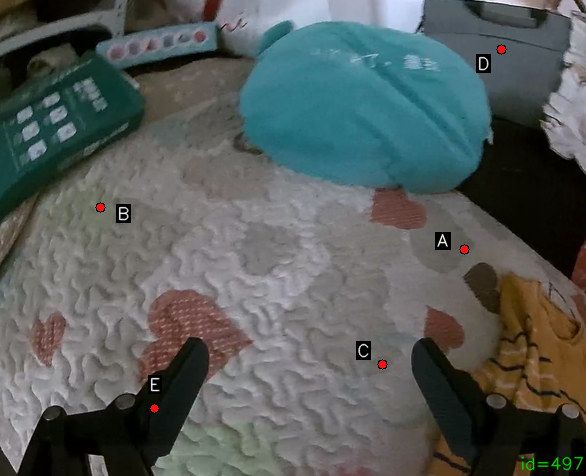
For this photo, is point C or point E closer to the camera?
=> point E
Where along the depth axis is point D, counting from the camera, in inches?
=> 13.2
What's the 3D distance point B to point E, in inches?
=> 10.7
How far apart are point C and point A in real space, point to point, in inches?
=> 9.0
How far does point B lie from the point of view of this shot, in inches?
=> 10.3
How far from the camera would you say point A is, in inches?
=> 14.2
